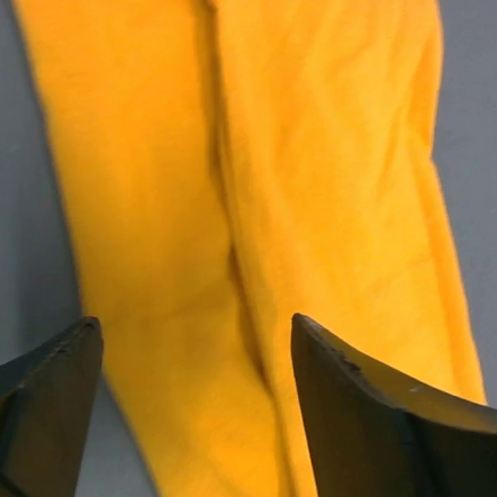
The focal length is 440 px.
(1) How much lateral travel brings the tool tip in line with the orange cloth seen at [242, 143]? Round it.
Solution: 2 centimetres right
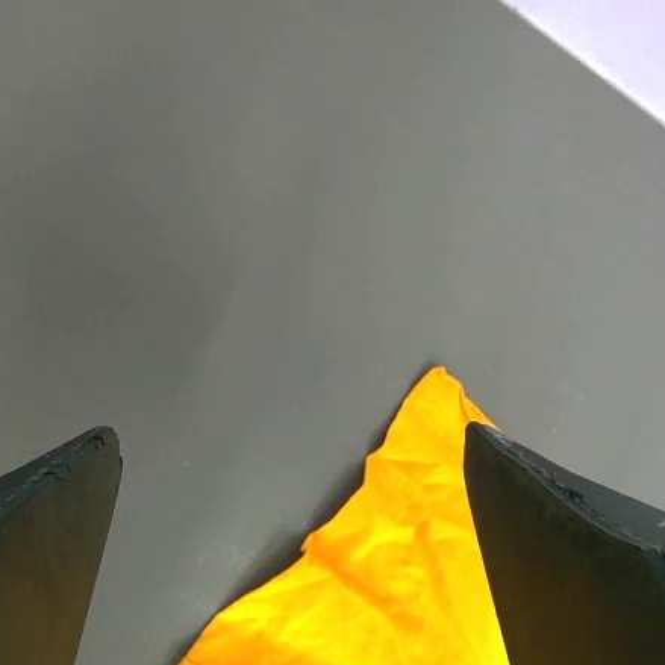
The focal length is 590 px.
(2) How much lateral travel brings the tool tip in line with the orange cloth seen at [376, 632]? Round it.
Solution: 4 centimetres right
